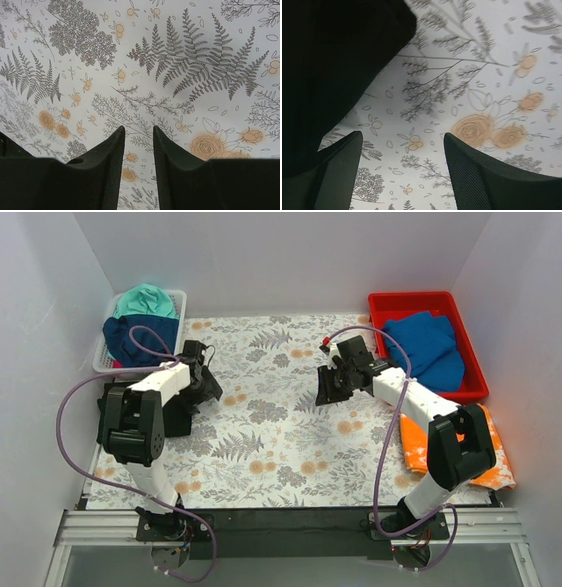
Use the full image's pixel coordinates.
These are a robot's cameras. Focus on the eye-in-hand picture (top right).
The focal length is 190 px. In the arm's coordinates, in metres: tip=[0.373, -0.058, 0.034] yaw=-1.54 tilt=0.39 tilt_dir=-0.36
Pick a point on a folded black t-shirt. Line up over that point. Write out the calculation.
Folded black t-shirt: pixel (308, 67)
Where the gripper would land: (399, 126)
Error right in the picture ≈ -0.060 m
Error up in the picture ≈ 0.053 m
Picture right, in the arm's axes = (cos(yaw), sin(yaw)) = (cos(-1.54), sin(-1.54)) = (0.031, -1.000)
Picture up, in the arm's axes = (-sin(yaw), cos(yaw)) = (1.000, 0.031)
Move = error right × picture right + error up × picture up = -0.060 × (0.031, -1.000) + 0.053 × (1.000, 0.031) = (0.051, 0.062) m
Target = tip + move = (0.373, -0.058) + (0.051, 0.062) = (0.424, 0.004) m
Length of the move = √(0.051² + 0.062²) = 0.080 m
Lined up to begin with (within 0.02 m)? 0.080 ≥ 0.02, so no
